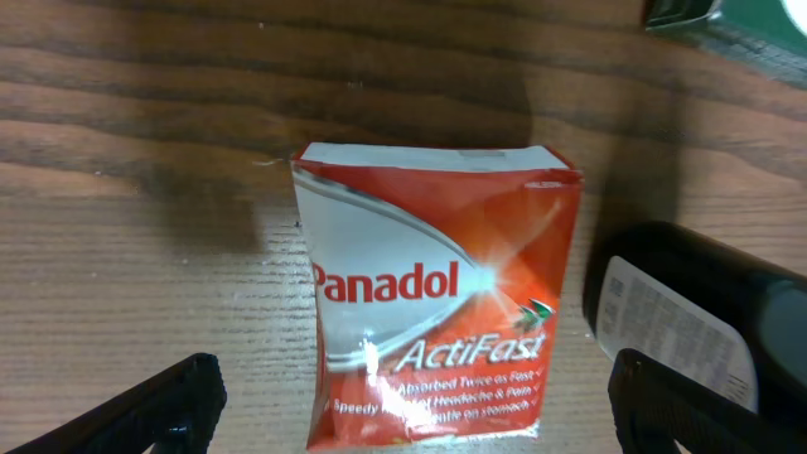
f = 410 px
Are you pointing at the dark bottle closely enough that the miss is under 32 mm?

No

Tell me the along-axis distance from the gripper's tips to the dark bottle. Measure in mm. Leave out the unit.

15

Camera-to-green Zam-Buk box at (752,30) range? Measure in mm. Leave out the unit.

102

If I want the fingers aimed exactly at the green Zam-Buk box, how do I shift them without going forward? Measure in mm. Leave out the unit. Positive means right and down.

(+88, -72)

